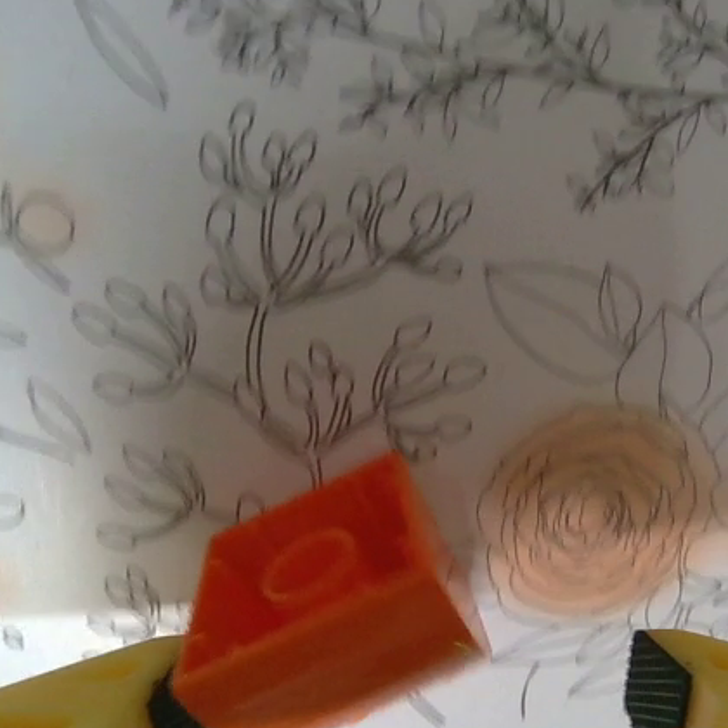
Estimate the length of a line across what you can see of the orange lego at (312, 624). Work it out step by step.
Real size: about 3.2 cm
Endpoints: (259, 515), (359, 720)
Size in the image = sqrt((359 - 259)^2 + (720 - 515)^2) = 228 px
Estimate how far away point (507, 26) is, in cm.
8.3
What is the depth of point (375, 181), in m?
0.087
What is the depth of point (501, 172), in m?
0.089
